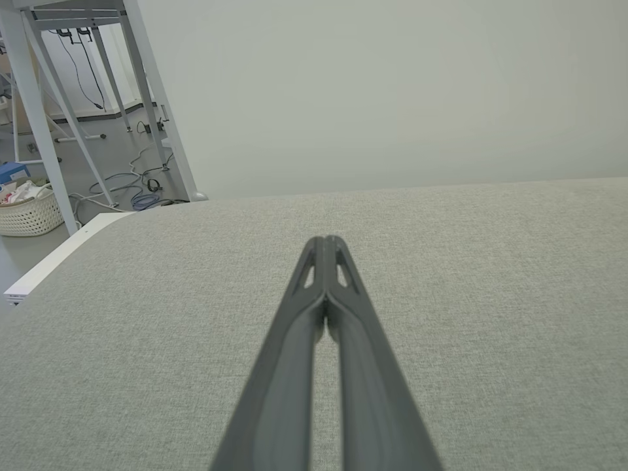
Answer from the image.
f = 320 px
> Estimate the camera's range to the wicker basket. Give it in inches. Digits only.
44.9
